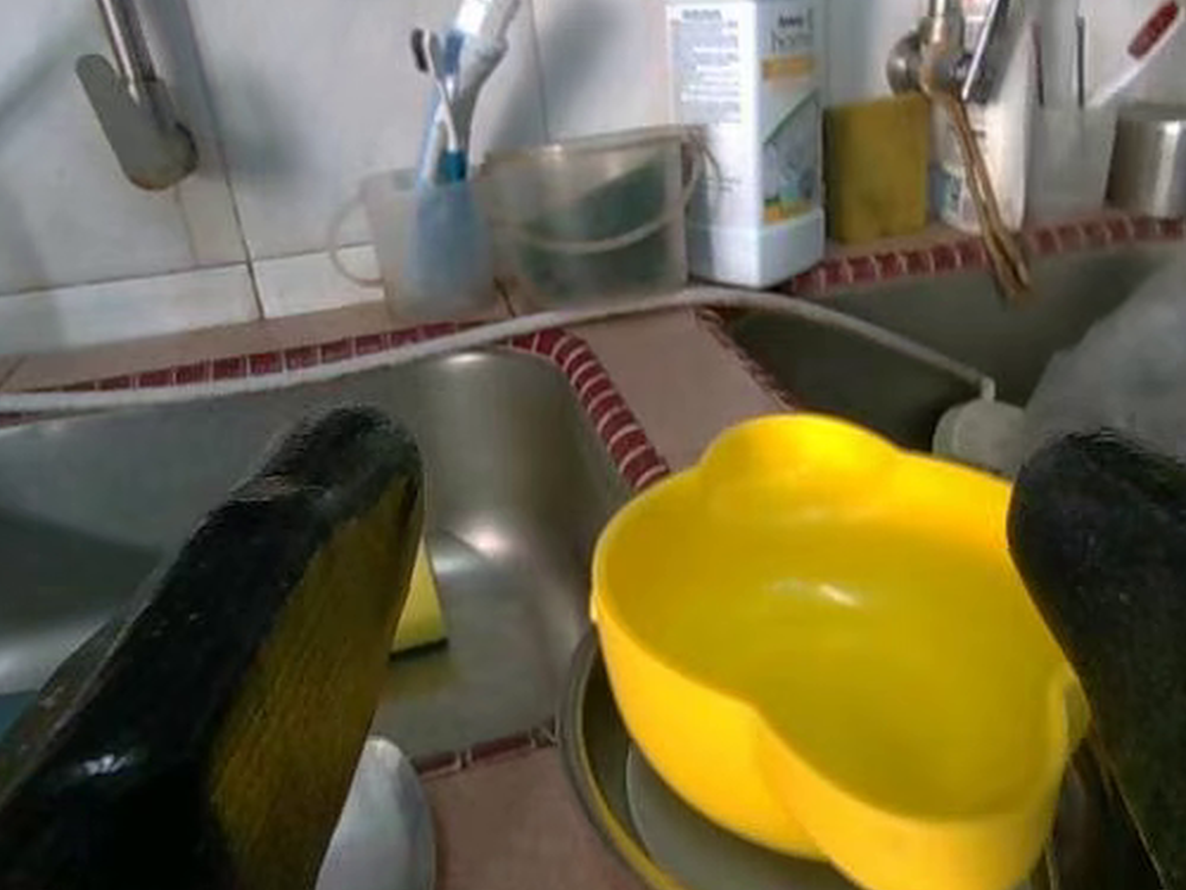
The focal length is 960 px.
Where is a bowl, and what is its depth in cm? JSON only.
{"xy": [847, 646], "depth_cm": 24.2}
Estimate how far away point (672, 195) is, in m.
0.53
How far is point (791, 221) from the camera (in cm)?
56.5
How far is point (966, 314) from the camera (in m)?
0.63
